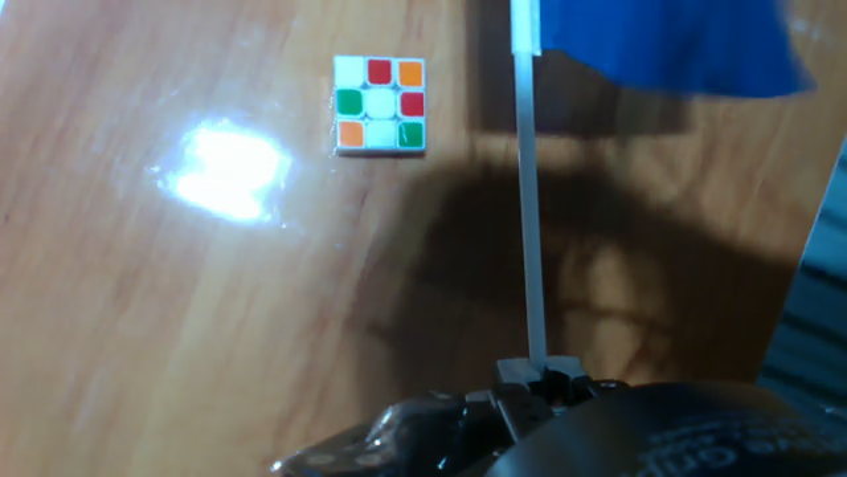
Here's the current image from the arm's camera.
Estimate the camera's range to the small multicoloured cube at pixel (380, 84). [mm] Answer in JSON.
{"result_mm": 362}
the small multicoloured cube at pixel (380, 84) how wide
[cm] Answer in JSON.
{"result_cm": 5.4}
